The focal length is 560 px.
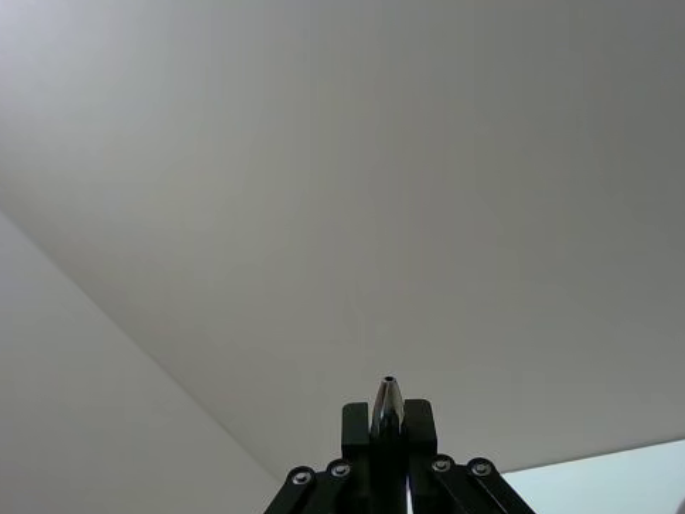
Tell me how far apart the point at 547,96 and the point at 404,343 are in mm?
266

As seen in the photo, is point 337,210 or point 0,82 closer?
point 337,210

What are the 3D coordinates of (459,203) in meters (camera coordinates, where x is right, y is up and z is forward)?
(0.083, 0.038, 0.394)

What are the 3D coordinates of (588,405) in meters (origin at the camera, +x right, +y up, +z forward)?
(0.200, -0.121, 0.443)

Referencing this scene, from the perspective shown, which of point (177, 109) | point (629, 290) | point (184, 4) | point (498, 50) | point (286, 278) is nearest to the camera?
point (498, 50)

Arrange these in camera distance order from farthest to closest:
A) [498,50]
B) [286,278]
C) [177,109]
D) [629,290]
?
[286,278] → [177,109] → [629,290] → [498,50]

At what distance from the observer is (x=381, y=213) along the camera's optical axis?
43.7 cm

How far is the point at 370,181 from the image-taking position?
0.425 metres

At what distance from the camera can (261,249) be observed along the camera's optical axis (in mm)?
537

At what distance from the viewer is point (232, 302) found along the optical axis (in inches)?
24.11

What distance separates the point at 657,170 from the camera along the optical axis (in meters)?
0.312

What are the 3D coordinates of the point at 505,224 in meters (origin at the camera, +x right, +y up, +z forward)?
(0.114, 0.023, 0.385)

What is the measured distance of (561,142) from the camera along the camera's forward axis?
332 millimetres

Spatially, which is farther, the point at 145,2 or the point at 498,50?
the point at 145,2

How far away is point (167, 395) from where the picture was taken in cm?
79.4

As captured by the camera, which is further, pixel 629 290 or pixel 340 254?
pixel 340 254

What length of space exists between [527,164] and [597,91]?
0.063 metres

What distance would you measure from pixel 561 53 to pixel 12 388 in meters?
0.727

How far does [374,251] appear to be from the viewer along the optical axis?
46.4 cm

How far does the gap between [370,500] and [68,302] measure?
28.71 inches

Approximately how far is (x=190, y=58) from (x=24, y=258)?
464 millimetres

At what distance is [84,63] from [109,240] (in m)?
0.225

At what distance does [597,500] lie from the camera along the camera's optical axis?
17.56 inches
